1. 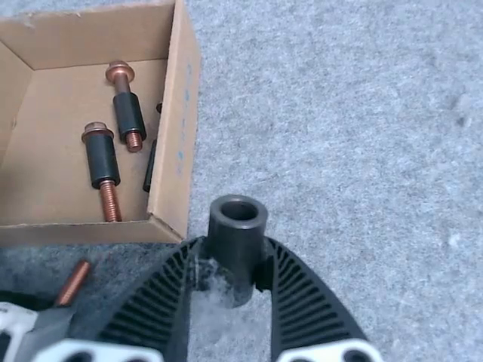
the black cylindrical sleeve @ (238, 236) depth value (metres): 0.106
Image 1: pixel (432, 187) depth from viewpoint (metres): 0.209
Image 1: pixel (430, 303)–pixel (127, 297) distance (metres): 0.164
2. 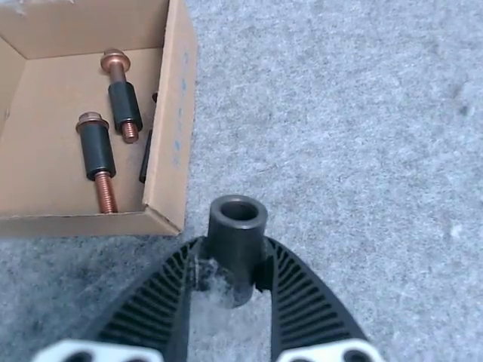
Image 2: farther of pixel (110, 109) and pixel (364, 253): pixel (110, 109)
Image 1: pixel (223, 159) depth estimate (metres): 0.233
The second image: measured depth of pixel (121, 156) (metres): 0.233
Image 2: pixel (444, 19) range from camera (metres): 0.248
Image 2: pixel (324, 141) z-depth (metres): 0.222
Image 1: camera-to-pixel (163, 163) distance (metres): 0.177
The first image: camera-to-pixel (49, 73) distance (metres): 0.281
